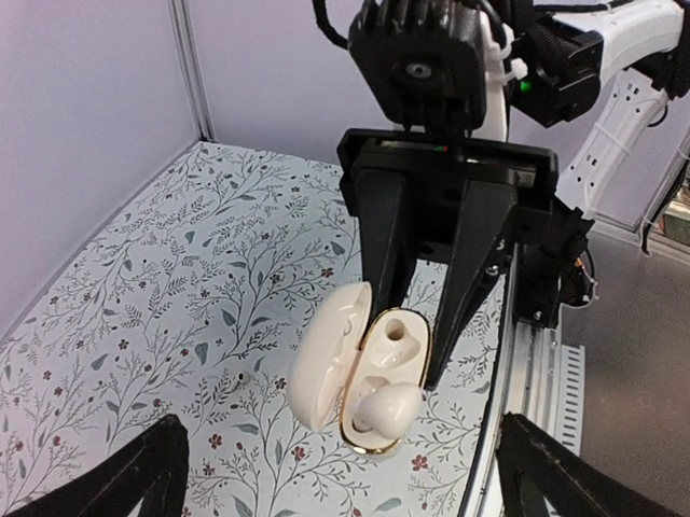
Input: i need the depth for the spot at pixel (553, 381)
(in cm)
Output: 40.0 centimetres or so.
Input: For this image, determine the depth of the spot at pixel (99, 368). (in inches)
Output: 16.4 inches.
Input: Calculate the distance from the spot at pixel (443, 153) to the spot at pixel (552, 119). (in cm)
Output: About 12.5 centimetres, straight-line.
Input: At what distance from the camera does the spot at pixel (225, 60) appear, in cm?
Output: Roughly 70.2 centimetres from the viewpoint.
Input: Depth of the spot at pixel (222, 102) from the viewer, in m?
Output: Close to 0.783 metres.
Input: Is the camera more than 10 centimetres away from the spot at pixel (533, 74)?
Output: Yes.
